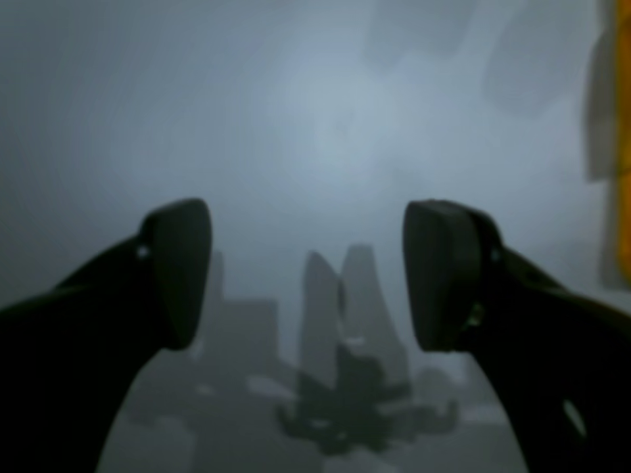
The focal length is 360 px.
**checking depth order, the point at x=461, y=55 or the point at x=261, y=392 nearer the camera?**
the point at x=461, y=55

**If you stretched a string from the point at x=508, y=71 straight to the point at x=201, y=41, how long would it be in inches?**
approx. 6.5 inches

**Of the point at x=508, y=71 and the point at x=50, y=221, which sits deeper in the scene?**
the point at x=50, y=221

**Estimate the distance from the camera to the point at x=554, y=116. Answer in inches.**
approx. 6.2 inches

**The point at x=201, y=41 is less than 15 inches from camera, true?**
yes

